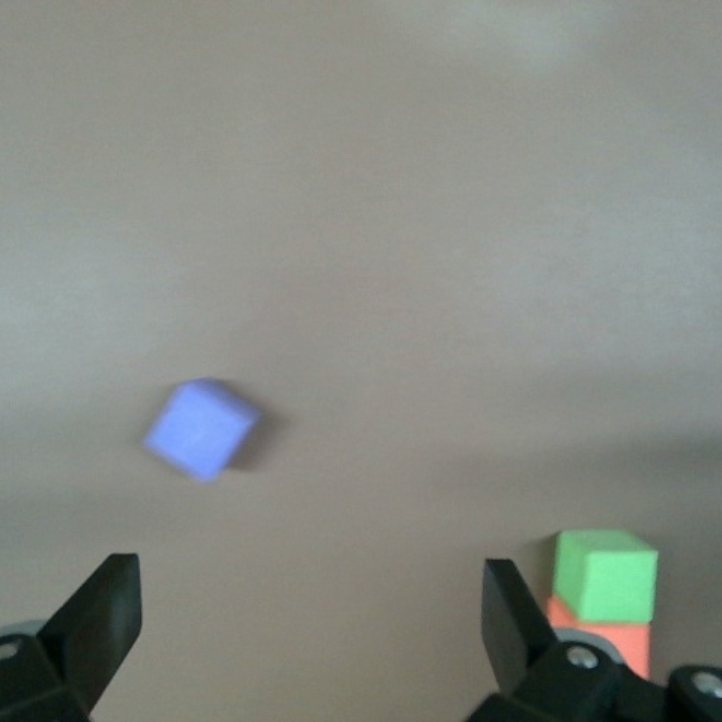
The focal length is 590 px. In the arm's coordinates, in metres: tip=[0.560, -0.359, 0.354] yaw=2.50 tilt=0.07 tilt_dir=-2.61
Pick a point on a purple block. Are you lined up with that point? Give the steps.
Purple block: at (199, 432)
Where the gripper would land: (327, 428)
Gap right in the image ≈ -0.102 m
Gap up in the image ≈ 0.006 m
Image right, in the arm's axes = (cos(yaw), sin(yaw)) = (cos(2.50), sin(2.50)) = (-0.801, 0.598)
Image up, in the arm's axes = (-sin(yaw), cos(yaw)) = (-0.598, -0.801)
Move = gap right × image right + gap up × image up = -0.102 × (-0.801, 0.598) + 0.006 × (-0.598, -0.801) = (0.078, -0.066) m
New position = tip + move = (0.560, -0.359) + (0.078, -0.066) = (0.638, -0.425) m
Distance to move = √(0.078² + (-0.066)²) = 0.102 m
Lined up (within 0.02 m)? 0.102 ≥ 0.02, so no
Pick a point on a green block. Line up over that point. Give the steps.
Green block: at (603, 564)
Where the gripper would land: (327, 428)
Gap right in the image ≈ 0.220 m
Gap up in the image ≈ -0.108 m
Image right, in the arm's axes = (cos(yaw), sin(yaw)) = (cos(2.50), sin(2.50)) = (-0.801, 0.598)
Image up, in the arm's axes = (-sin(yaw), cos(yaw)) = (-0.598, -0.801)
Move = gap right × image right + gap up × image up = 0.220 × (-0.801, 0.598) + (-0.108) × (-0.598, -0.801) = (-0.112, 0.218) m
New position = tip + move = (0.560, -0.359) + (-0.112, 0.218) = (0.448, -0.141) m
Distance to move = √((-0.112)² + 0.218²) = 0.245 m
Lined up already (within 0.02 m)? 0.245 ≥ 0.02, so no
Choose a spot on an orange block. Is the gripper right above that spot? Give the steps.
Orange block: at (630, 638)
Where the gripper would land: (327, 428)
Gap right in the image ≈ 0.245 m
Gap up in the image ≈ -0.171 m
Image right, in the arm's axes = (cos(yaw), sin(yaw)) = (cos(2.50), sin(2.50)) = (-0.801, 0.598)
Image up, in the arm's axes = (-sin(yaw), cos(yaw)) = (-0.598, -0.801)
Move = gap right × image right + gap up × image up = 0.245 × (-0.801, 0.598) + (-0.171) × (-0.598, -0.801) = (-0.094, 0.283) m
New position = tip + move = (0.560, -0.359) + (-0.094, 0.283) = (0.466, -0.076) m
Distance to move = √((-0.094)² + 0.283²) = 0.298 m
Lined up (within 0.02 m)? 0.298 ≥ 0.02, so no
